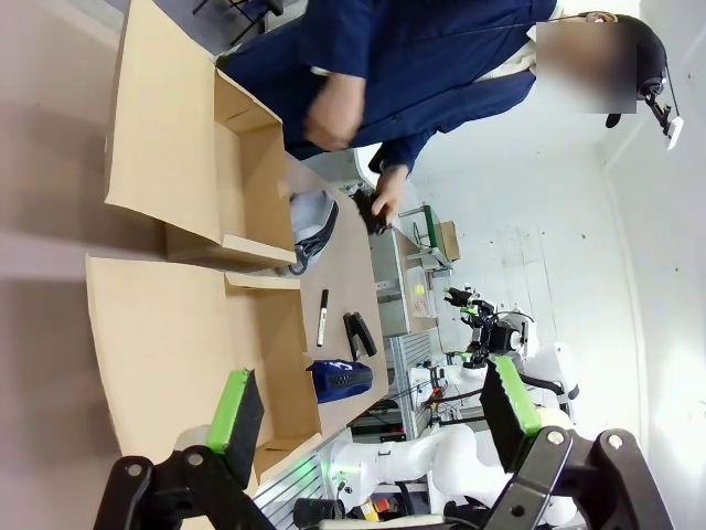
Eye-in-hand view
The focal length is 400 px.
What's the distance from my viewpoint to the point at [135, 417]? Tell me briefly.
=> Approximately 24.3 cm.
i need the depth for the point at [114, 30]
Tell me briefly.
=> 37.7 cm from the camera.
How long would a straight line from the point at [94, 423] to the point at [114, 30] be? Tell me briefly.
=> Best guess: 45.9 cm.
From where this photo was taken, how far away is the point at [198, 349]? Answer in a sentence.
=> It's roughly 34.3 cm from the lens.
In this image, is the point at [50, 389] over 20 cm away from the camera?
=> Yes.
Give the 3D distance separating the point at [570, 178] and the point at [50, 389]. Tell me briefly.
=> 364.7 cm or so.
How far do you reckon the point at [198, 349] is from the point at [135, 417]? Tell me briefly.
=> approx 10.6 cm
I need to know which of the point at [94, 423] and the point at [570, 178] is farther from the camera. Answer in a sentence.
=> I think the point at [570, 178].
